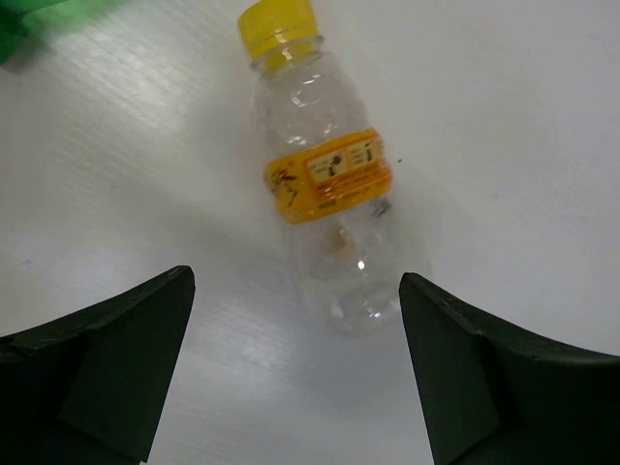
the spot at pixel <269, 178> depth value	16 cm.
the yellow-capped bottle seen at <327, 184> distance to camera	15 cm.
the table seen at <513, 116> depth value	22 cm.
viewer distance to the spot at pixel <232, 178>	19 cm.
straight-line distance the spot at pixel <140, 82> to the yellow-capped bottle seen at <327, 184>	10 cm.
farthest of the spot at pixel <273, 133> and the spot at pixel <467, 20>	The spot at pixel <467, 20>.
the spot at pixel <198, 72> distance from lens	18 cm.
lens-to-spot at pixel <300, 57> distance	16 cm.
